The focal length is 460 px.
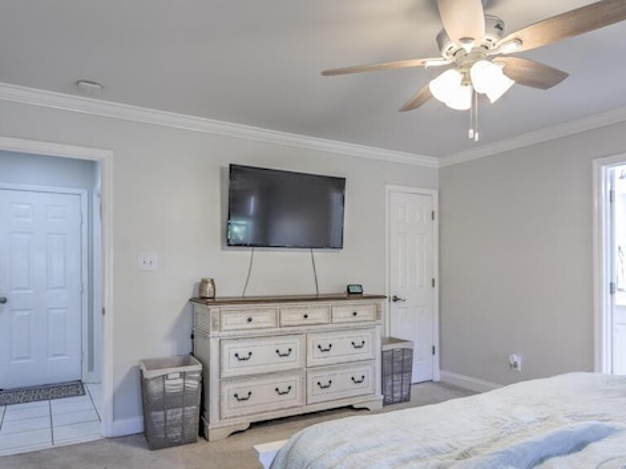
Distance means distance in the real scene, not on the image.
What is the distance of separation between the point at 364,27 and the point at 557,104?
1815 mm

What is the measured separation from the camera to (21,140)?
3.06 meters

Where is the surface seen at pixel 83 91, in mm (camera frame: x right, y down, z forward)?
(-1520, -946, 3062)

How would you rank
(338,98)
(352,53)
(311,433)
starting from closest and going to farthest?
(311,433) → (352,53) → (338,98)

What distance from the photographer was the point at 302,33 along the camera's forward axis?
2.31 m

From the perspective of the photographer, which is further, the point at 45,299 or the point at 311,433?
the point at 45,299

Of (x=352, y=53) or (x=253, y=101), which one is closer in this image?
(x=352, y=53)

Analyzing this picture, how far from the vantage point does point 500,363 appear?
4161 millimetres

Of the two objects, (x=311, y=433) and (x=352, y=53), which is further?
(x=352, y=53)

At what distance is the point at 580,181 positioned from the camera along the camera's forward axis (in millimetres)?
3654

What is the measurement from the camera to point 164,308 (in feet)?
11.4

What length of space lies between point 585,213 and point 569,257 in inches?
14.5

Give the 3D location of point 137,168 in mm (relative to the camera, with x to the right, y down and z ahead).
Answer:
(-1307, -492, 3427)

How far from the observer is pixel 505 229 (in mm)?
4215

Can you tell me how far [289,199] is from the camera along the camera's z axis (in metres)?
3.85

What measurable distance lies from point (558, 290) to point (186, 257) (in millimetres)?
3034

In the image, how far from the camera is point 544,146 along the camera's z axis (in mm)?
3926

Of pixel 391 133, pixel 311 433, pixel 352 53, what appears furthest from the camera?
pixel 391 133

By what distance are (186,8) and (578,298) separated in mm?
3426

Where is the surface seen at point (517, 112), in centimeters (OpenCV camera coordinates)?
(153, -91, 345)

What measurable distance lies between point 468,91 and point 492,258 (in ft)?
8.52

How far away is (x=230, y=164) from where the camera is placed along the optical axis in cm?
371

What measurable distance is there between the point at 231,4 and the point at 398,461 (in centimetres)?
194
